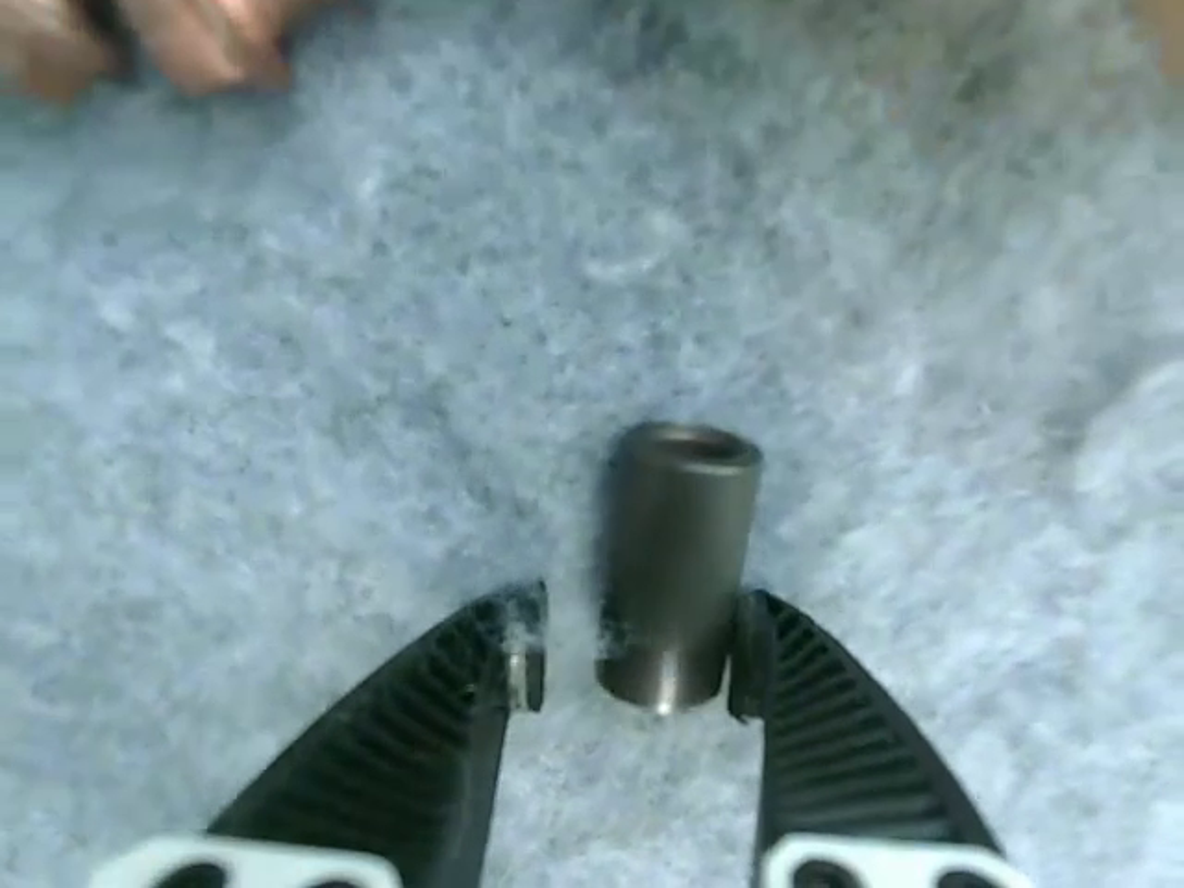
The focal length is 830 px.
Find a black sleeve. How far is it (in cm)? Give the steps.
Location: (676, 554)
Opposite edges: (644, 707), (689, 424)
Span in pixels = √((689 − 644)² + (707 − 424)²) = 287 px
Real span ≈ 3.8 cm
Distance from the camera = focal length × real span ÷ span in pixels = 830 × 3.8 ÷ 287 = 11.0 cm
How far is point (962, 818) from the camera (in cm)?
8.0
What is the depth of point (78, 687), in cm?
12.3
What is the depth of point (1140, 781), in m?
0.13
